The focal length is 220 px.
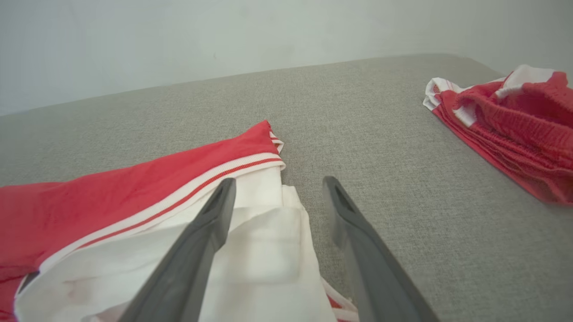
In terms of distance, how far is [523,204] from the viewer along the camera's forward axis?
0.14m

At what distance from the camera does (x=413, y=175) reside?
0.542 ft

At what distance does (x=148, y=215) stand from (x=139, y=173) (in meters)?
0.05

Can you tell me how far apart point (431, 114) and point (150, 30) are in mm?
576

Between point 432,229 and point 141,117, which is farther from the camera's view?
point 141,117

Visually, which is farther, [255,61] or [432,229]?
[255,61]

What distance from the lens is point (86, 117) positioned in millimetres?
291

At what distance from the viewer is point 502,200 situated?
0.476 ft

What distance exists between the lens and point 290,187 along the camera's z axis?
0.547 feet

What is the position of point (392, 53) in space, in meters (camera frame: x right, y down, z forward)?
(0.250, -0.293, 0.513)

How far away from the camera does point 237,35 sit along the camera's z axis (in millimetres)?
486

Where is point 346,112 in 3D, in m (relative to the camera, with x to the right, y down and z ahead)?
(0.062, -0.069, 0.231)

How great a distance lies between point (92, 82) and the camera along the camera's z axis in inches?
21.08

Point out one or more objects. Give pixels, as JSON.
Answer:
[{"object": "white panel", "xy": [264, 250]}]

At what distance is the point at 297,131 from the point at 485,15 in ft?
1.92

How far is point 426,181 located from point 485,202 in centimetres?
3.8

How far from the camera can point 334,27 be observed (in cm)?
47.8

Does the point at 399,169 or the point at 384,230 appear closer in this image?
the point at 384,230
